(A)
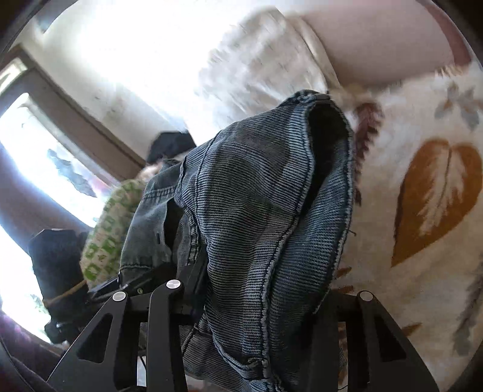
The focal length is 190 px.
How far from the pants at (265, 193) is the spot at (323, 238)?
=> 0.039 m
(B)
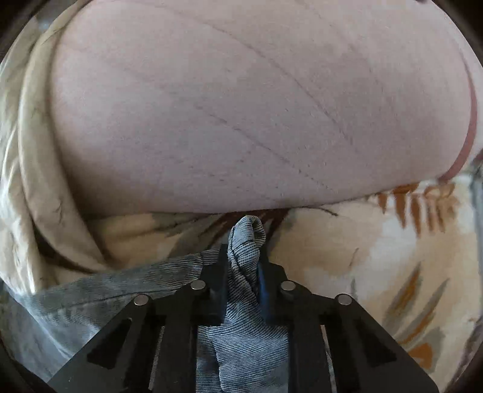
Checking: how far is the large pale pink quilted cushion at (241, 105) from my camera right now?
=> 0.069 m
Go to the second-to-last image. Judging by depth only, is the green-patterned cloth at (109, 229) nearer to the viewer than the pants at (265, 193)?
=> nope
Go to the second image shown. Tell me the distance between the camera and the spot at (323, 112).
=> 0.071 m
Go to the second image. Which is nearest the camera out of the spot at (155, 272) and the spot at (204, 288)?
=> the spot at (204, 288)
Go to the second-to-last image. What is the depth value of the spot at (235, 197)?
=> 0.102 m
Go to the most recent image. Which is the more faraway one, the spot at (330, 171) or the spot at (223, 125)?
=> the spot at (330, 171)
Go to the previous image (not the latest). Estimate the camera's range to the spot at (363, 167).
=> 0.187 m
